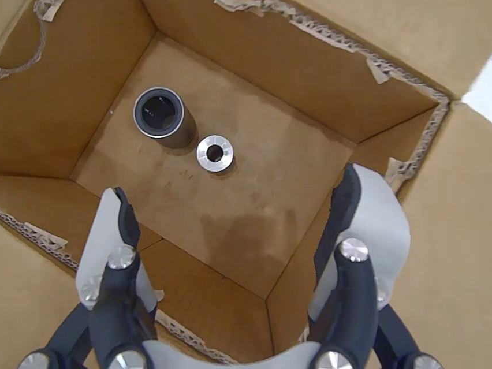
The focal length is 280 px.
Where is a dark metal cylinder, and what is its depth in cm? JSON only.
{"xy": [161, 116], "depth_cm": 29.5}
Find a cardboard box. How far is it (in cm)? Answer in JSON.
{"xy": [318, 29], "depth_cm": 18.5}
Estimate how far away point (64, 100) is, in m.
0.270
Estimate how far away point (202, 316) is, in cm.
21.5
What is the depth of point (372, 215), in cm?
8.7
